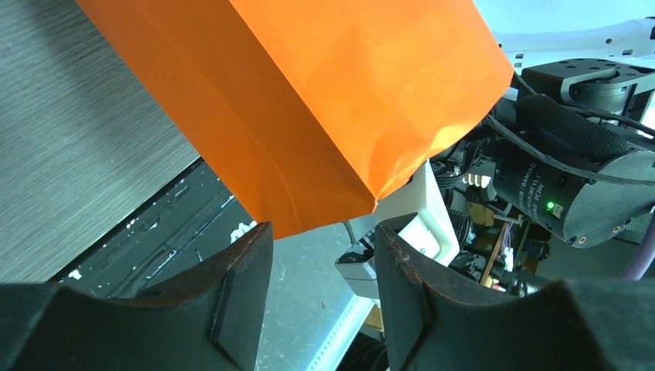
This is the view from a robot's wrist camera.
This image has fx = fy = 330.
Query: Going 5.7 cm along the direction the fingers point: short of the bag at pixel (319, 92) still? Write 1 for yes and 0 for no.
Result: 0
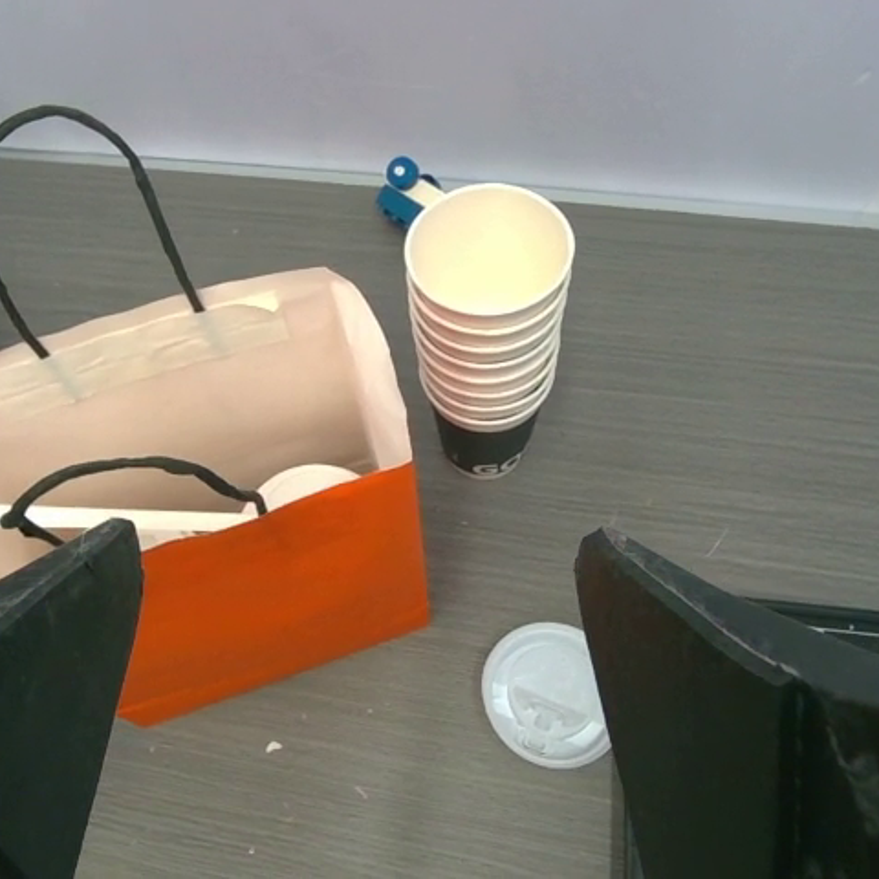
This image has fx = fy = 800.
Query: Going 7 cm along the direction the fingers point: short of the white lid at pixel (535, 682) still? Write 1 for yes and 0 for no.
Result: 1
